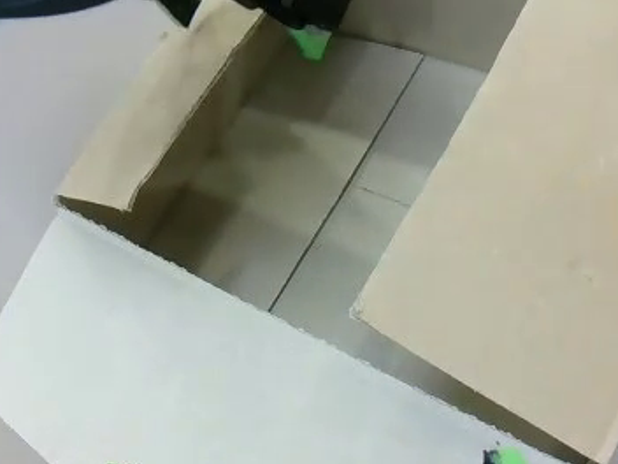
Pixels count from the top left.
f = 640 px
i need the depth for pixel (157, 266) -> It's 340 millimetres away.
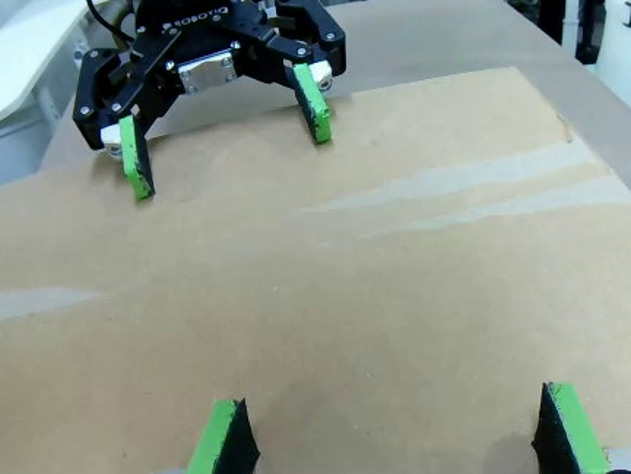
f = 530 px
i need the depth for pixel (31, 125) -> It's 965 millimetres away.
